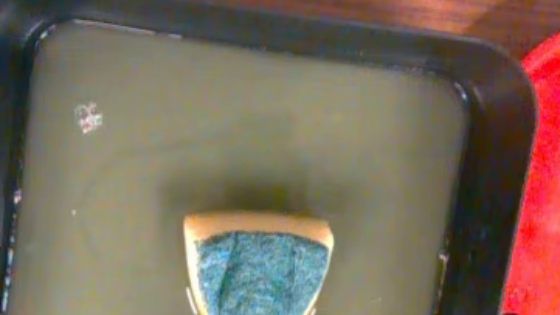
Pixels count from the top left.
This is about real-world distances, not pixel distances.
The vector from the spot at x=548, y=202 to the spot at x=517, y=24 has a length of 7.3 cm.
The distance between the camera and the spot at x=283, y=261 comes out to 17.6 cm.
A straight line from the spot at x=532, y=25 to the spot at x=51, y=197 would be 20.6 cm long.
The 3D distance between the spot at x=53, y=235 and the spot at x=473, y=132 comes to 17.3 cm.
The range from the camera to the spot at x=51, y=197 is 19.8 cm.
The camera is separated from the spot at x=473, y=132 by 20.2 cm.
The depth of the spot at x=517, y=24 is 20.9 cm.
The spot at x=548, y=202 lies at roughly 21.0 cm from the camera.
